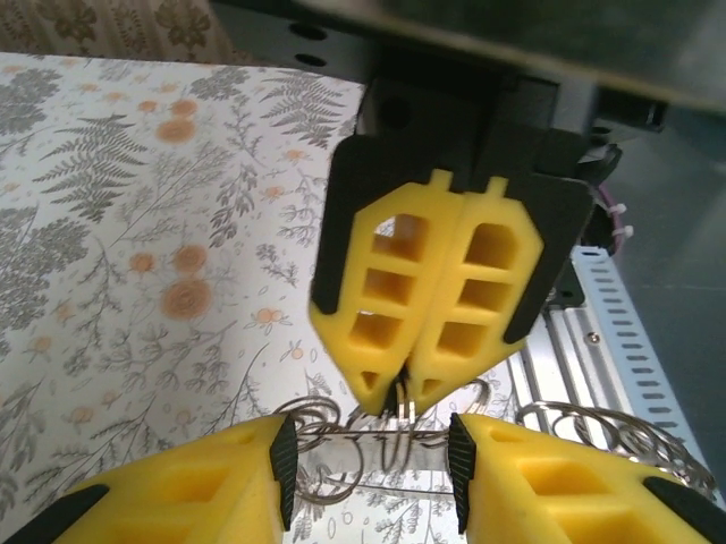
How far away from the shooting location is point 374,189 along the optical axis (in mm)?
83

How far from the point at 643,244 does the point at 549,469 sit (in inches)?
17.38

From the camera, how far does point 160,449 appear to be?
289mm

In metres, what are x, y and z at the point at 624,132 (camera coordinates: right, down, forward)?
(0.064, -0.035, 0.108)

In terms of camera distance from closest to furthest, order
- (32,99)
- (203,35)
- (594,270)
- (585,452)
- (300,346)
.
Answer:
(585,452)
(300,346)
(594,270)
(32,99)
(203,35)

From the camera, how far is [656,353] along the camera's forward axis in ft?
1.20

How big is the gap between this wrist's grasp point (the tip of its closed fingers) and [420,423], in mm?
234

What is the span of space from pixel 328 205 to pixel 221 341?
0.920 ft

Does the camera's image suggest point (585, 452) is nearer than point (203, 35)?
Yes

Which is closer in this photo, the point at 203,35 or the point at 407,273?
the point at 407,273

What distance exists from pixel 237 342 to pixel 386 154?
0.939 ft

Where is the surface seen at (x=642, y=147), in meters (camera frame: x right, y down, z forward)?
(0.332, -0.150, 0.526)

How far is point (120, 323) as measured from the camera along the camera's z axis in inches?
13.31

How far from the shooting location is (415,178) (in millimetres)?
83

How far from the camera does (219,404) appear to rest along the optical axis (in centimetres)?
31.0

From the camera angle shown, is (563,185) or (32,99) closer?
(563,185)

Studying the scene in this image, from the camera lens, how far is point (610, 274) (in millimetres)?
409

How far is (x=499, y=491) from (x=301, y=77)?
22.43 inches

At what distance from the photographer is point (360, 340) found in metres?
0.10

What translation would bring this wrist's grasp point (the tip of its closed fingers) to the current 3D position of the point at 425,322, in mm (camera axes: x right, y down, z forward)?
(11, -23, 5)

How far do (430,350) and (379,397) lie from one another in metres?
0.02

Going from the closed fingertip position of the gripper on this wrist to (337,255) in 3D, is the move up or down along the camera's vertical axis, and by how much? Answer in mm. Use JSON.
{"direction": "up", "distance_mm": 38}

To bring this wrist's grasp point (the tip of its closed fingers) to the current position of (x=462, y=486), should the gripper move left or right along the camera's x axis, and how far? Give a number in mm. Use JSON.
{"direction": "right", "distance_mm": 17}

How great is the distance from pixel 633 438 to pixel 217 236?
370mm

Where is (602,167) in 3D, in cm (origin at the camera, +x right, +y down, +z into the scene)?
(16.9, -7.5, 31.3)

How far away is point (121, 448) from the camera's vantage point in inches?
11.30

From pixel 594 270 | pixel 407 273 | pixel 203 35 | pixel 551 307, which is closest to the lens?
pixel 407 273
